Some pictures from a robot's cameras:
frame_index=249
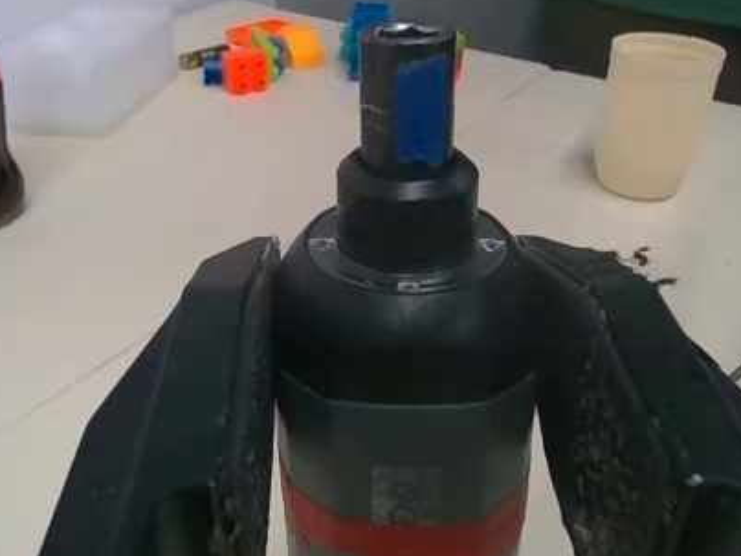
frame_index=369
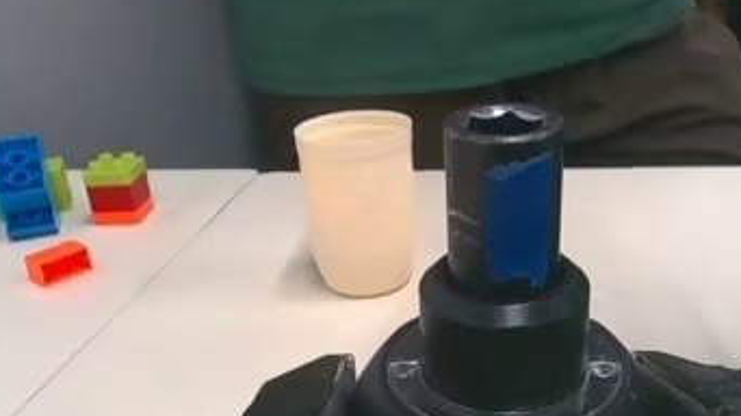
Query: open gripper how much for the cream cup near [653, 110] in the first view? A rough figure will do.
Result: 6cm
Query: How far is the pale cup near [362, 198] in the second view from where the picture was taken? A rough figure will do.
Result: 43cm
